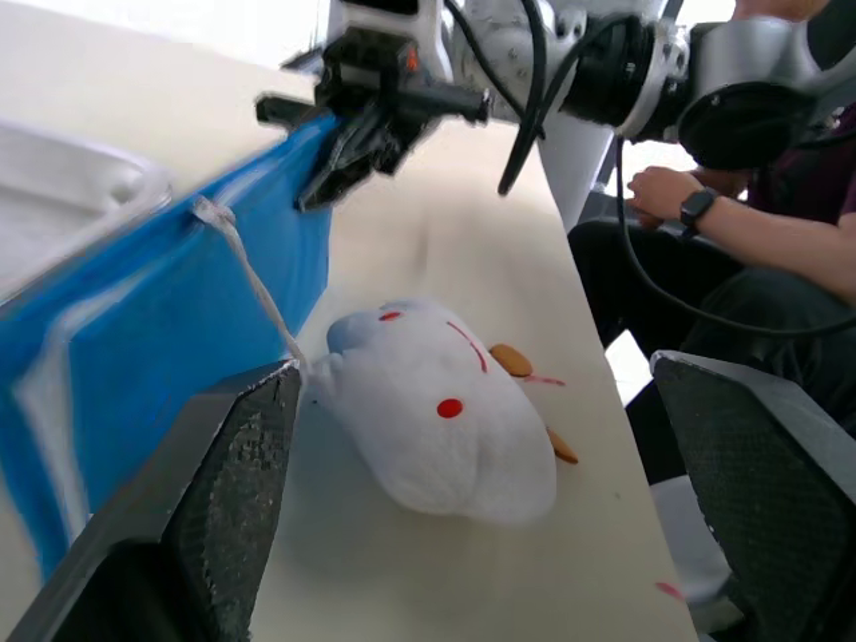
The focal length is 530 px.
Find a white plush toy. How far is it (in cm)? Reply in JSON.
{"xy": [450, 435], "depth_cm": 16.5}
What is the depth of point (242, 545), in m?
0.071
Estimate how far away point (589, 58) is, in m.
0.293
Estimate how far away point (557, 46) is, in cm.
28.9
